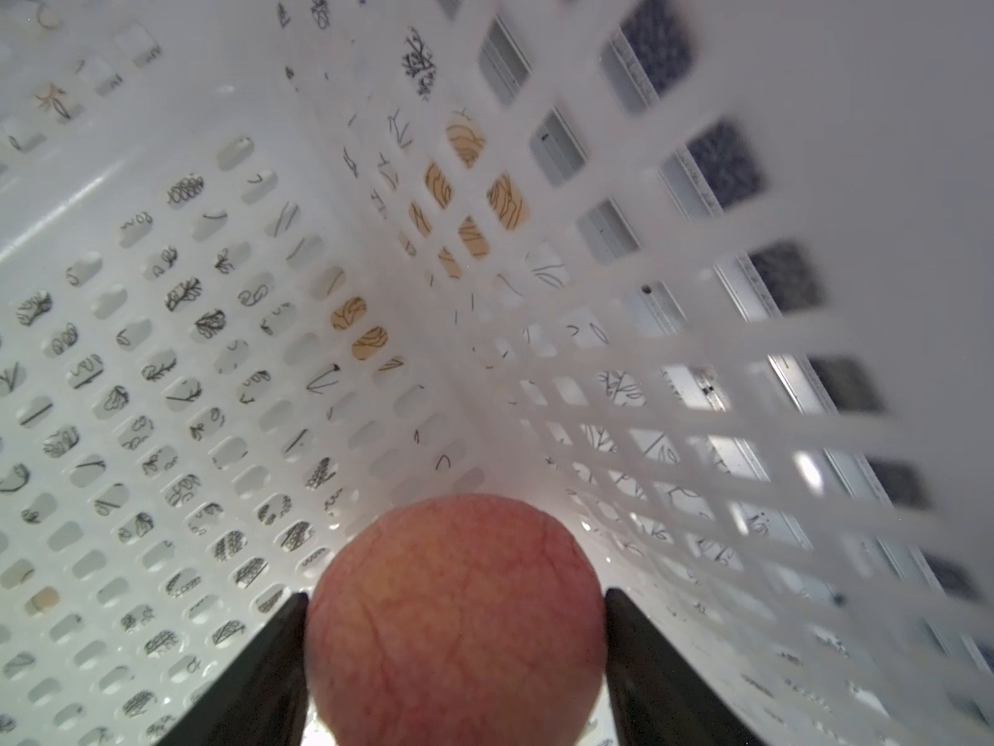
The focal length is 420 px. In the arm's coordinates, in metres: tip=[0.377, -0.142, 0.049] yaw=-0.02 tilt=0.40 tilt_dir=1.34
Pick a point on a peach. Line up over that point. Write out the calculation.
Peach: pixel (457, 633)
Where the gripper would land: (454, 614)
Offset right in the image: about -0.001 m
Offset up in the image: about 0.009 m (measured parallel to the ground, though from here the point appears below the landing spot)
Image right, in the arm's axes = (cos(yaw), sin(yaw)) = (cos(-0.02), sin(-0.02)) = (1.000, -0.020)
Image up, in the arm's axes = (-sin(yaw), cos(yaw)) = (0.020, 1.000)
Move = offset right * image right + offset up * image up = -0.001 * (1.000, -0.020) + 0.009 * (0.020, 1.000) = (-0.001, 0.009) m
Goal = tip + move = (0.377, -0.142) + (-0.001, 0.009) = (0.376, -0.133) m
Distance to move = sqrt((-0.001)^2 + 0.009^2) = 0.009 m
Lined up before the move (within 0.02 m)? 0.009 < 0.02, so yes
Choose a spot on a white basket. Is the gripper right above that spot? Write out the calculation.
White basket: pixel (108, 324)
Where the gripper would land: (454, 614)
Offset right in the image: about -0.089 m
Offset up in the image: about 0.061 m
Image right, in the arm's axes = (cos(yaw), sin(yaw)) = (cos(-0.02), sin(-0.02)) = (1.000, -0.020)
Image up, in the arm's axes = (-sin(yaw), cos(yaw)) = (0.020, 1.000)
Move = offset right * image right + offset up * image up = -0.089 * (1.000, -0.020) + 0.061 * (0.020, 1.000) = (-0.088, 0.063) m
Goal = tip + move = (0.377, -0.142) + (-0.088, 0.063) = (0.289, -0.079) m
Distance to move = sqrt((-0.088)^2 + 0.063^2) = 0.108 m
Lined up (within 0.02 m)? 0.108 >= 0.02, so no
